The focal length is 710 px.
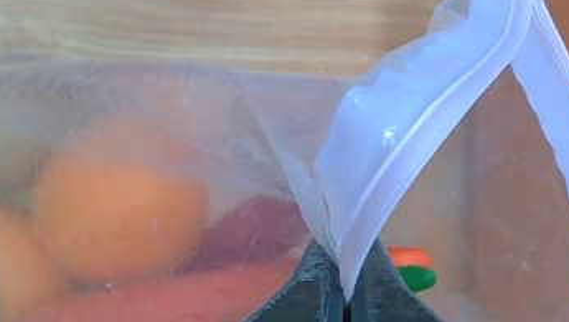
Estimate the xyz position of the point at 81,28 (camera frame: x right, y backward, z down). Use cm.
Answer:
(-11.2, -41.1, -7.4)

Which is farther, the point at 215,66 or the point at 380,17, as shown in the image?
the point at 380,17

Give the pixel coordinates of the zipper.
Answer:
(418, 111)

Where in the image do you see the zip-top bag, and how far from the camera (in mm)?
(187,136), 418 mm

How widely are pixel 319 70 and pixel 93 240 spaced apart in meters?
0.18

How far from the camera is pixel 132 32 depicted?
42.1cm

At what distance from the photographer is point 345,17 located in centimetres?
47.4

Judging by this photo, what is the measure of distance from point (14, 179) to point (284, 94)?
160mm

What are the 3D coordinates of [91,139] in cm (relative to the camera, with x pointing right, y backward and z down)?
(-10.5, -40.3, -1.2)

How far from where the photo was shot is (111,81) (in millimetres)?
413

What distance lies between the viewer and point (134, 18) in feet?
1.39

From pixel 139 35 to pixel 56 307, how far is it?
158mm

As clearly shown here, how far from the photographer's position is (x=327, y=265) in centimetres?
11.9

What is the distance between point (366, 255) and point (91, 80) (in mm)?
317

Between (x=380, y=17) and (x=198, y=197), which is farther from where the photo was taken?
(x=380, y=17)

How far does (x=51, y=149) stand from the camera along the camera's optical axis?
0.40 meters

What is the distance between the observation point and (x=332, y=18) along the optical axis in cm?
47.0

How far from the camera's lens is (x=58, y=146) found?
1.307 ft
